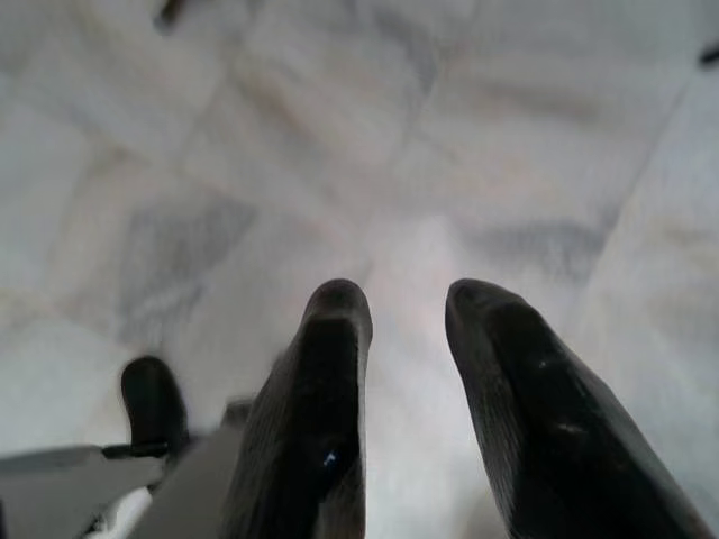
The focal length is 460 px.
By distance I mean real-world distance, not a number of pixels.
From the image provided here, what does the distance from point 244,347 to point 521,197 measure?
1.480 feet

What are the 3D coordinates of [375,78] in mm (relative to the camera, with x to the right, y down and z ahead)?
(23, -277, 674)

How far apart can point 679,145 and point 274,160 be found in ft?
1.981

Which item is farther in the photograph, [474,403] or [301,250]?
[301,250]

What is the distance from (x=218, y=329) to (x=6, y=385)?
0.302 metres

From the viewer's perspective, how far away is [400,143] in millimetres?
664

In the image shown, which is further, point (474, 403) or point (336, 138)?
point (336, 138)

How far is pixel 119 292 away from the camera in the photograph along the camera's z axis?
64.0 centimetres

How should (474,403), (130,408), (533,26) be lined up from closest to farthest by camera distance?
(474,403) → (130,408) → (533,26)

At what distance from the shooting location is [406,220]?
653mm

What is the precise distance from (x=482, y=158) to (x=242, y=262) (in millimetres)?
379

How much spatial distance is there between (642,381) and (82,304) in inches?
31.25

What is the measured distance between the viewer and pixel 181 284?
25.26 inches

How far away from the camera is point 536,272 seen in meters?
0.646

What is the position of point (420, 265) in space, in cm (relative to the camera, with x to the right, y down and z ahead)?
(8.6, 0.2, 64.6)

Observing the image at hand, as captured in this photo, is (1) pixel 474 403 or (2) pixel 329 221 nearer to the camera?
(1) pixel 474 403

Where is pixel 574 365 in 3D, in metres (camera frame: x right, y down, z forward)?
(0.030, 0.014, 0.064)

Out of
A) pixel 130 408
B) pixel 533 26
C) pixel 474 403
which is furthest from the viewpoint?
pixel 533 26

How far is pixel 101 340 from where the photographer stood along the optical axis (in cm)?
63.2

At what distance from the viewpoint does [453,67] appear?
26.74 inches

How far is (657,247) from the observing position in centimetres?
65.0

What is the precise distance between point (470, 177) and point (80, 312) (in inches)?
23.18

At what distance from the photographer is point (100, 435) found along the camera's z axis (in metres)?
0.619
